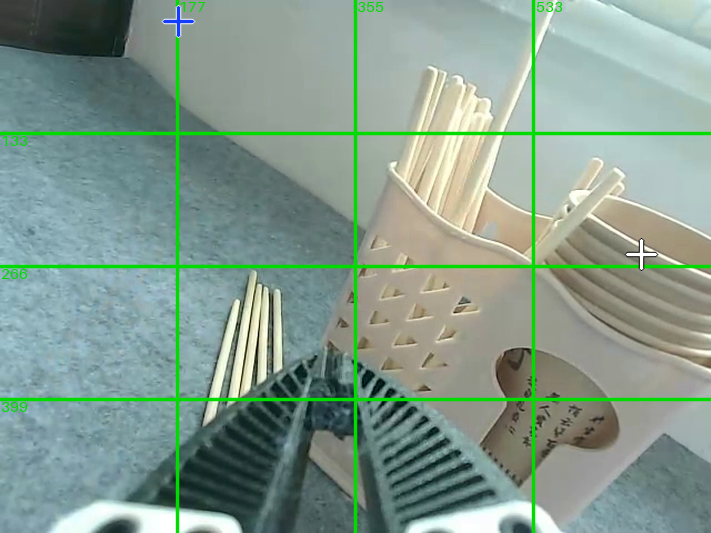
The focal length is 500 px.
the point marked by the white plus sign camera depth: 0.16 m
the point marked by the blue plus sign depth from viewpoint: 0.62 m
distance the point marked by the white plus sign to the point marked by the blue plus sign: 0.64 m
